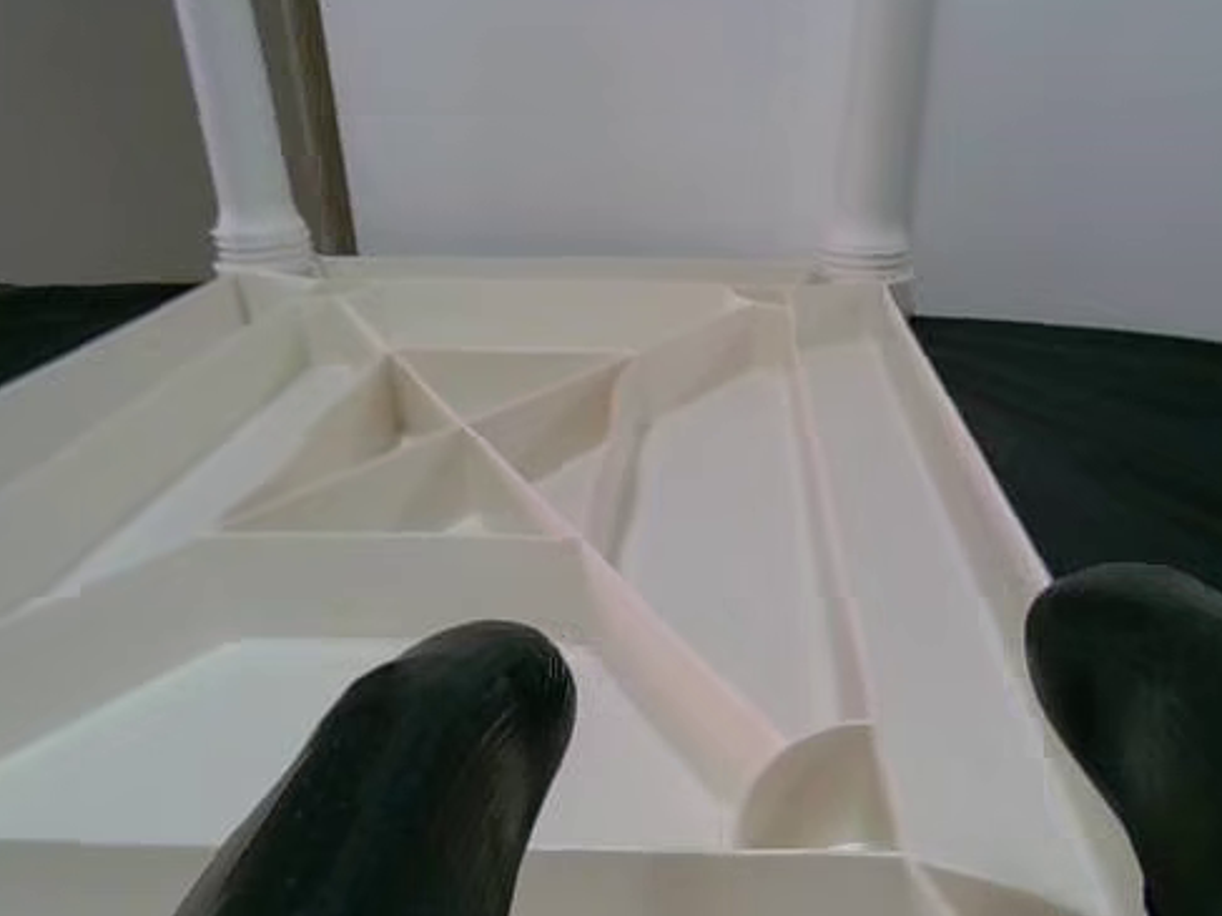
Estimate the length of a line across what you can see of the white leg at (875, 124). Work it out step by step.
Real size ≈ 4.0 cm
Endpoints: (844, 122), (919, 128)
Size in the image = √((919 - 844)² + (128 - 122)²) = 75 px
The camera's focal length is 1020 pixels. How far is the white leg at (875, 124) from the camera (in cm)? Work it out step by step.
Distance from the camera = focal length · real size / size in the image = 1020 · 4.0 / 75 = 54.4 cm
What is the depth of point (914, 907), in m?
0.15
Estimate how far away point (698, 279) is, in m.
0.54
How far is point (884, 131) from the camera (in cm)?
51.6
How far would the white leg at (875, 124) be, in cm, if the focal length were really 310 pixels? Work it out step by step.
Distance from the camera = focal length · real size / size in the image = 310 · 4.0 / 75 = 16.5 cm
